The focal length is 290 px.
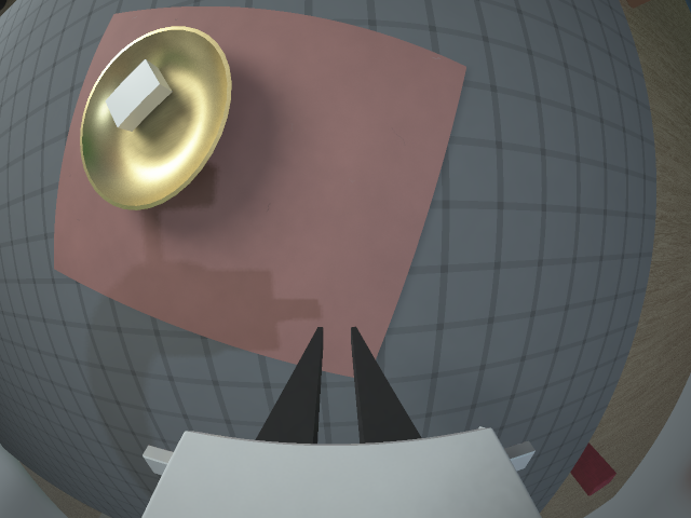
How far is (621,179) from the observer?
19.8 centimetres

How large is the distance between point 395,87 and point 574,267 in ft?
0.747

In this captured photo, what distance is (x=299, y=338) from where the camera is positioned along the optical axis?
0.211 metres

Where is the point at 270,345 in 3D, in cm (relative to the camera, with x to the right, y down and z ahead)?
(-5.8, 6.7, 21.1)

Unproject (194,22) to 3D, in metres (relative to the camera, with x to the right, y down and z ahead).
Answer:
(-0.121, -0.191, 0.153)

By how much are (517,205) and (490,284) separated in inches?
2.66

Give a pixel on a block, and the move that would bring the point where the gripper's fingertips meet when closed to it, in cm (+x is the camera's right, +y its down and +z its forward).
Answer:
(137, 96), offset (-14.1, -15.8, -2.2)

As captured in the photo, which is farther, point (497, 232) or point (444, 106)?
point (497, 232)

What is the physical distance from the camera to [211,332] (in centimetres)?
20.7

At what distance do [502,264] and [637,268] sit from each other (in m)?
0.232

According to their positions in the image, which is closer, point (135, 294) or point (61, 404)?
point (135, 294)

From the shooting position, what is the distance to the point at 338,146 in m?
0.183

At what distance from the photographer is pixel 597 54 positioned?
0.168 m

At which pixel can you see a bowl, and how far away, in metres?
(166,130), 0.168 metres

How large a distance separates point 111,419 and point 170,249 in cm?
25.4

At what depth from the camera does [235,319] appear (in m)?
0.205

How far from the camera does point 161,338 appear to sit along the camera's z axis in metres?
0.207

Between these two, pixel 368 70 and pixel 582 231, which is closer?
pixel 368 70

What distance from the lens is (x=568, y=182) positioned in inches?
7.74
